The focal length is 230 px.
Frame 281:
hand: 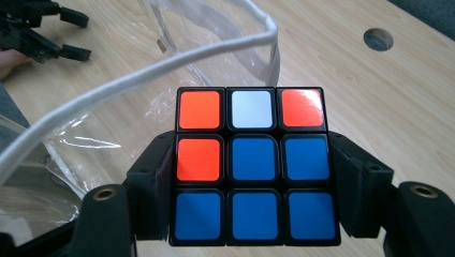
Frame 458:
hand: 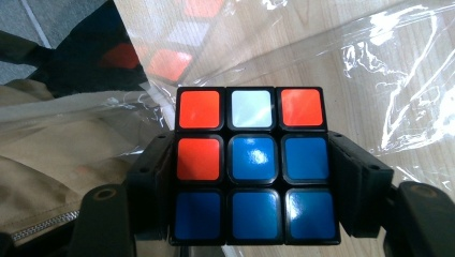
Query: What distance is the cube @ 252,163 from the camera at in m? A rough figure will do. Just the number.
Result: 0.09
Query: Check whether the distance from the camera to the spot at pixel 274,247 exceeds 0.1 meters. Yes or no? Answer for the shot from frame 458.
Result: Yes.
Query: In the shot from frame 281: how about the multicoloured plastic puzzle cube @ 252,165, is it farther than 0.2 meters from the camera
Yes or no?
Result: No.
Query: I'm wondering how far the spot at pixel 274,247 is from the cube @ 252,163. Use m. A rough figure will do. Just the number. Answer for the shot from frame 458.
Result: 0.15
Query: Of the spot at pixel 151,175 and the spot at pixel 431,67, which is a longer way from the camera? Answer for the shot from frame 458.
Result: spot at pixel 431,67
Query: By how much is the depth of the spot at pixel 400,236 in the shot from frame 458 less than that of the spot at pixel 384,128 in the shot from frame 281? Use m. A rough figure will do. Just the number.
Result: 0.28
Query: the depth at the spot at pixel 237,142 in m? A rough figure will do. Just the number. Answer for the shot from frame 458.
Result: 0.09
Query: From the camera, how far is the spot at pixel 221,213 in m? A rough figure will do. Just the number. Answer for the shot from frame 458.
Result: 0.08
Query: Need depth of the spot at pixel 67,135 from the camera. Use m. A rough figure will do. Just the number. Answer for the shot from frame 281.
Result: 0.34
